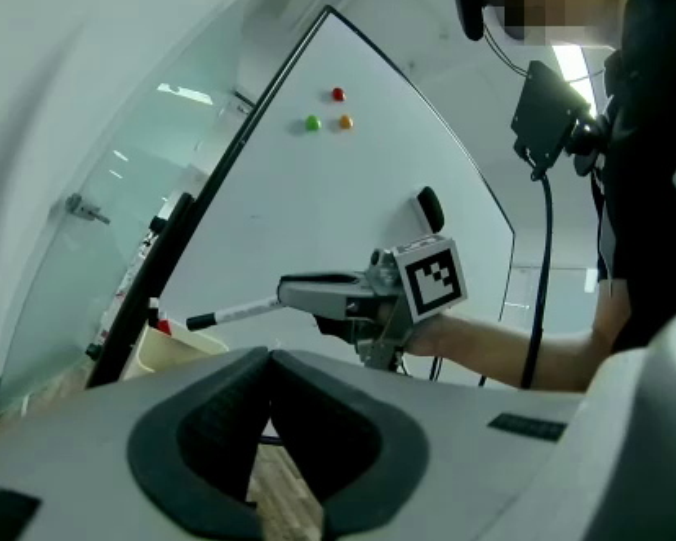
measured depth of the marker located at (232, 312) (cm) = 26.2
the tray located at (177, 330) z distance from camera (cm) = 28.4
the point at (472, 92) depth (from camera) (cm) = 212.8
depth at the dark eraser located at (428, 208) (cm) = 55.8
measured depth of the point at (454, 339) (cm) = 27.2
